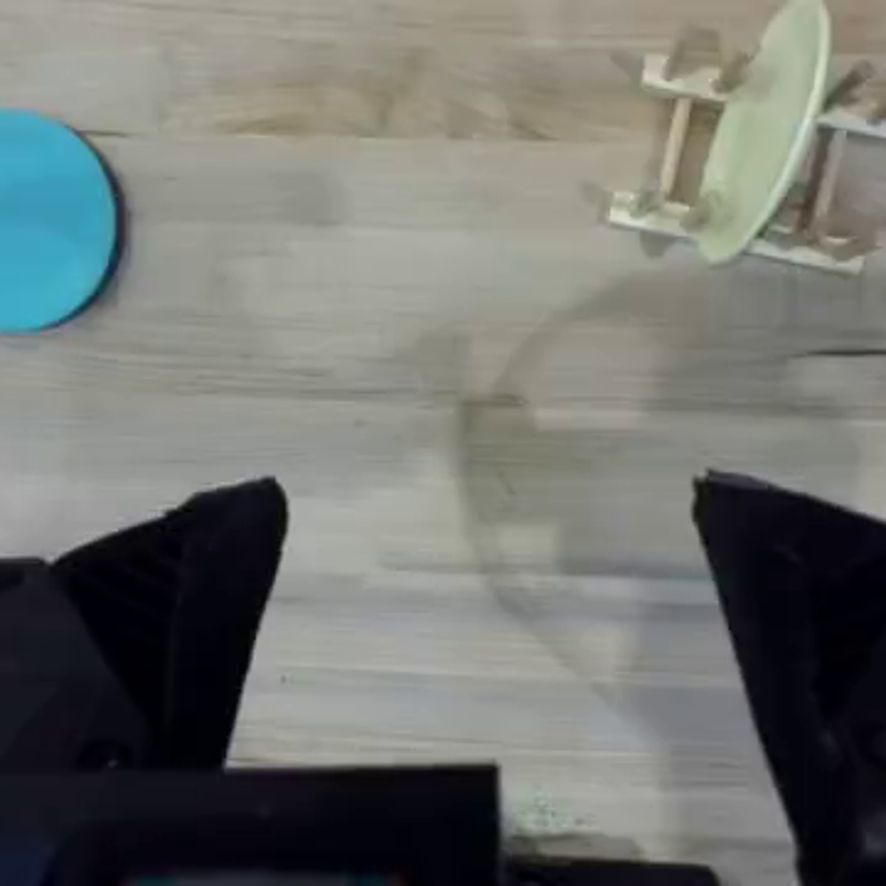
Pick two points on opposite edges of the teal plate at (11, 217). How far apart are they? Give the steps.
True size ~ 11.6 cm
Opposite edges: (13, 109), (13, 333)
Apparent size = 333 - 109 = 224 px
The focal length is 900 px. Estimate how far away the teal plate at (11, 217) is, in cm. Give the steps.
Distance = focal length * true size / apparent size = 900 * 11.6 / 224 = 46.6 cm
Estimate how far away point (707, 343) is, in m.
0.46
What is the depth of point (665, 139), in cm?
45.7
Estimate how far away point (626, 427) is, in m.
0.47
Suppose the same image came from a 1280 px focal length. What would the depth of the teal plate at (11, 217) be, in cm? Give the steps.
Distance = focal length * true size / apparent size = 1280 * 11.6 / 224 = 66.3 cm
